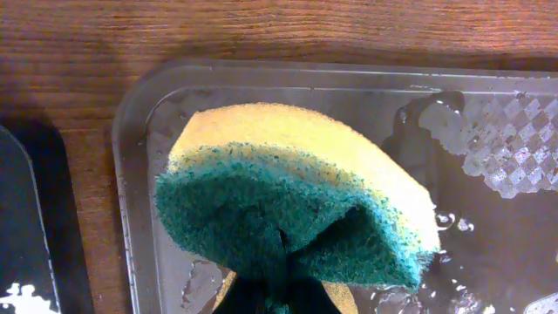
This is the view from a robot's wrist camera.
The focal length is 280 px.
The folded sponge at x=288, y=201 appears at a camera distance of 7 centimeters.
Comparing the spot at pixel x=438, y=48 with the spot at pixel x=492, y=245, the object at greater depth is the spot at pixel x=492, y=245.
The spot at pixel x=540, y=282 appears at a camera distance of 26 centimeters.
